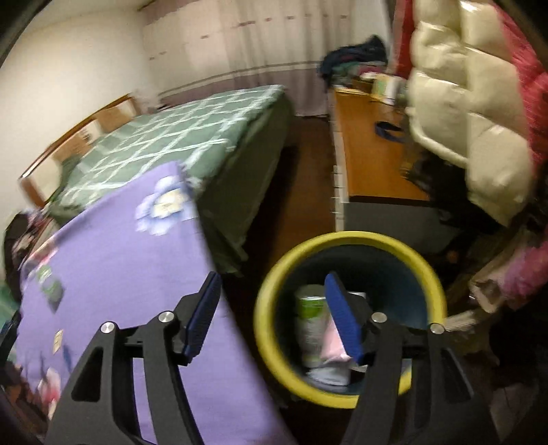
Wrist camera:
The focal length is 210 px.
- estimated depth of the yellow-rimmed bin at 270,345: 0.202 m.
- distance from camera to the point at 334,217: 1.307 m.
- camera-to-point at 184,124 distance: 1.327 m.
